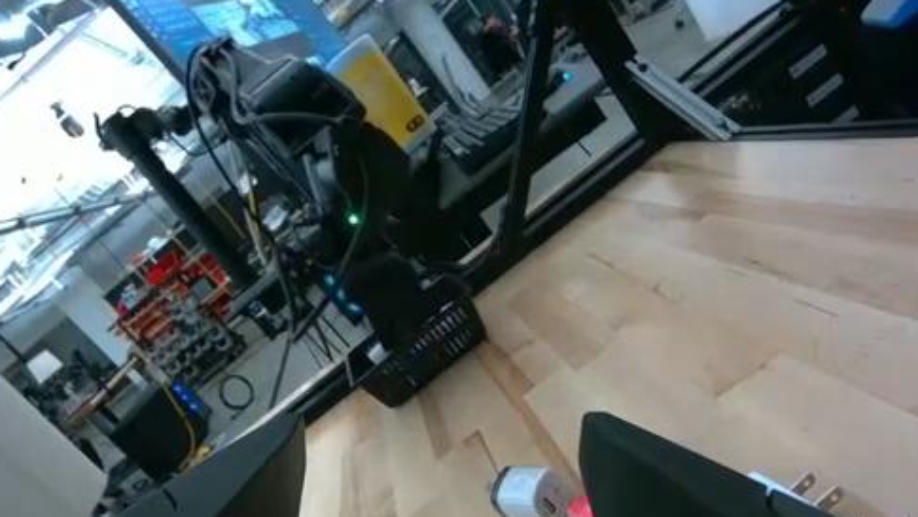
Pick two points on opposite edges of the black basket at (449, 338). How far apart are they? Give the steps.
Physical size ≈ 14.0 cm
Edge pixels: (388, 405), (470, 294)
Size in pixels = sqrt((470 - 388)^2 + (405 - 294)^2) = 138 px
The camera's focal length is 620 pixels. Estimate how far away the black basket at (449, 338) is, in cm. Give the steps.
Depth = focal length * physical size / size in pixels = 620 * 14.0 / 138 = 62.9 cm
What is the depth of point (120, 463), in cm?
409.5
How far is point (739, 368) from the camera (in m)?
0.348
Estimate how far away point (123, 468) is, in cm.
410.9
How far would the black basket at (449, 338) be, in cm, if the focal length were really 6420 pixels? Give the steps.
Depth = focal length * physical size / size in pixels = 6420 * 14.0 / 138 = 651.3 cm
